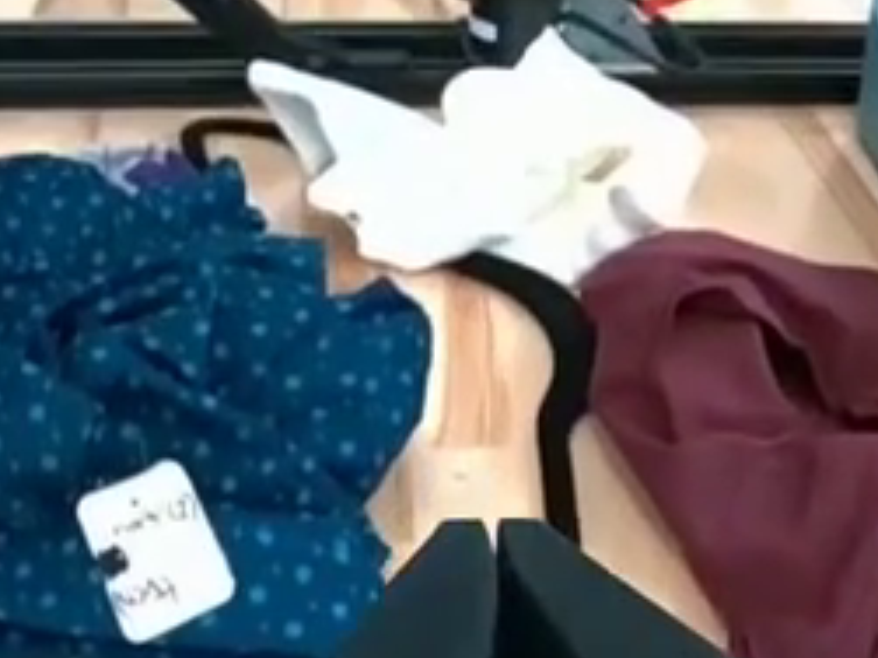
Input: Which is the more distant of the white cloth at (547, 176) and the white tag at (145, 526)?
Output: white cloth
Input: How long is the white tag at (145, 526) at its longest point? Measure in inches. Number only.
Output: 1.9
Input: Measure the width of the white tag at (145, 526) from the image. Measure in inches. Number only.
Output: 1.3
